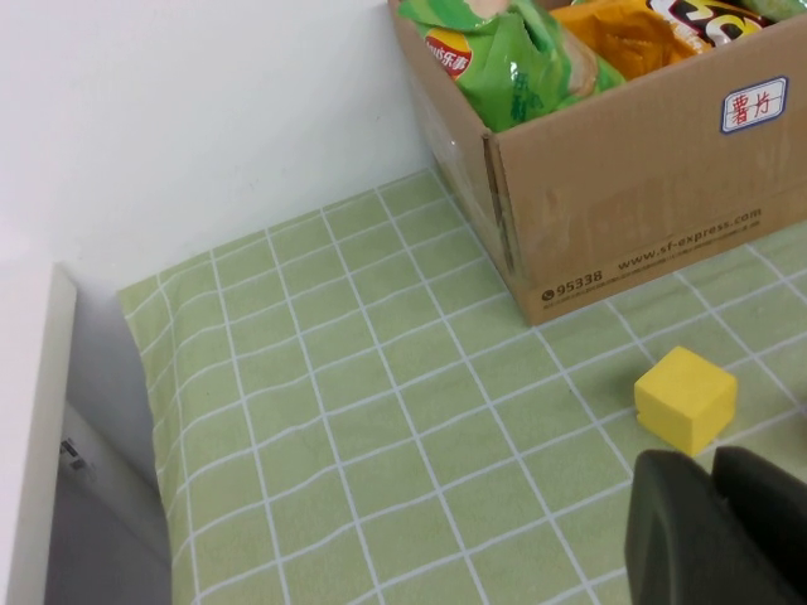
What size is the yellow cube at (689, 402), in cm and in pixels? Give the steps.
Real size ~ 5.1 cm
Endpoints: (644, 374), (725, 425)
Apparent size = sqrt((725 - 644)**2 + (425 - 374)**2) = 96 px
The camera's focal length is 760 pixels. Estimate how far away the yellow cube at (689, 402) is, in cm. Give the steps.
Distance from the camera = focal length * real size / apparent size = 760 * 5.1 / 96 = 40.4 cm
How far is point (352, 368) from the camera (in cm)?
51.1
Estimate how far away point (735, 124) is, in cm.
41.9
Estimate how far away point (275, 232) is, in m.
0.639
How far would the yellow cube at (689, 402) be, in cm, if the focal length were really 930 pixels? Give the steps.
Distance from the camera = focal length * real size / apparent size = 930 * 5.1 / 96 = 49.4 cm
